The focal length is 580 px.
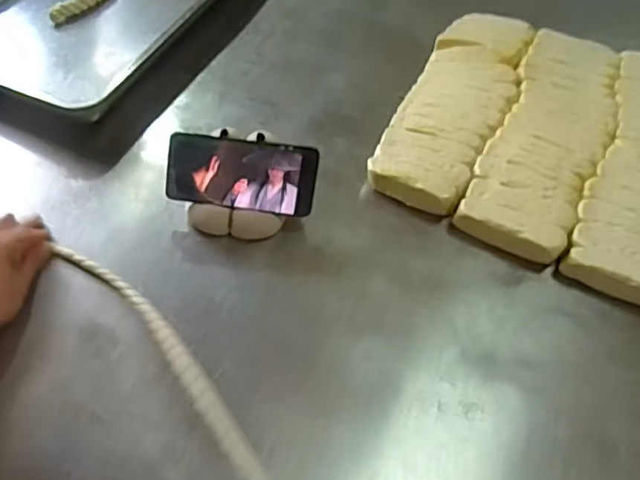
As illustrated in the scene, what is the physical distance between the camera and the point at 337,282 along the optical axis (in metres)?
0.624

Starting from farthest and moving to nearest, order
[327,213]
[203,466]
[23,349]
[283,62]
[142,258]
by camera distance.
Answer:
1. [283,62]
2. [327,213]
3. [142,258]
4. [23,349]
5. [203,466]

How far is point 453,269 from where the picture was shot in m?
0.647

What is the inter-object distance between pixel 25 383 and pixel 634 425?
544mm

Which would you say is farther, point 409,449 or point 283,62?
point 283,62

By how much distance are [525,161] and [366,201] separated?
0.173m

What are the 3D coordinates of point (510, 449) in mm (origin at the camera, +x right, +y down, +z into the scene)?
(154, 178, 537)

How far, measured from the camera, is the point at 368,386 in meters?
0.559

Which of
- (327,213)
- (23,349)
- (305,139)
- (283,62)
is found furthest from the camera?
(283,62)

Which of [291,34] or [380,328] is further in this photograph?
[291,34]

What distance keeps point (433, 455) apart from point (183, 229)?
0.348 metres

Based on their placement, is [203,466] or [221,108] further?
[221,108]

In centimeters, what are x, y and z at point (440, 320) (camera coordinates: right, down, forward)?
(11.1, 8.0, 60.7)

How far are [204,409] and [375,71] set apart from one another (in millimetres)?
557

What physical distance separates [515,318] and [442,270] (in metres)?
0.081

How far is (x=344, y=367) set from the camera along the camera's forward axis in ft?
1.858

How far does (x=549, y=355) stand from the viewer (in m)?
0.596

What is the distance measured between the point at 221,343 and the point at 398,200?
0.883 ft

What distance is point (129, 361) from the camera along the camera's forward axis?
1.744 feet

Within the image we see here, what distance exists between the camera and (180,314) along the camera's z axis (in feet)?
1.914

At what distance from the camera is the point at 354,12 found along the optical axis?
3.044ft

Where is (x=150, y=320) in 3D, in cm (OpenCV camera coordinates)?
(-16.9, 8.1, 55.5)

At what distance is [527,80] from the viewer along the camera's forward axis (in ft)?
2.584
